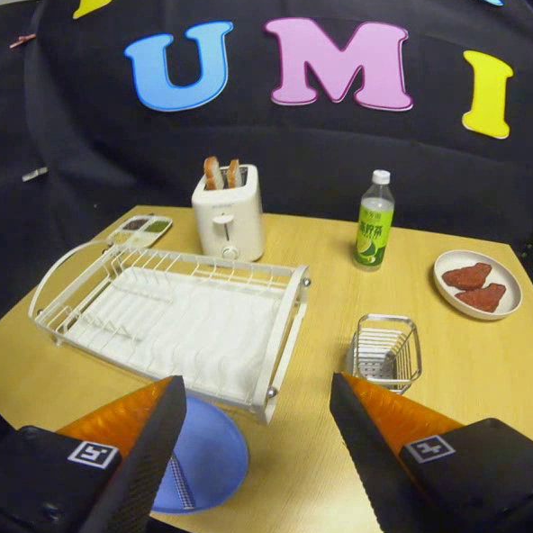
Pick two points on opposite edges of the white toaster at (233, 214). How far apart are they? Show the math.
Actual span ≈ 11.7 cm
Opposite edges: (196, 219), (262, 211)
Apparent span = sqrt((262 - 196)^2 + (219 - 211)^2) = 66 px
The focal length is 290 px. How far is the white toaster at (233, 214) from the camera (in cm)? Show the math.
Depth = focal length * actual span / apparent span = 290 * 11.7 / 66 = 51.4 cm
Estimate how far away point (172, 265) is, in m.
0.574
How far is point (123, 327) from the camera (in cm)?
42.6
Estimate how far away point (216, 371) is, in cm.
36.0
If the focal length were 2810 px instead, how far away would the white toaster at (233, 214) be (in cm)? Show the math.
Depth = focal length * actual span / apparent span = 2810 * 11.7 / 66 = 498.1 cm
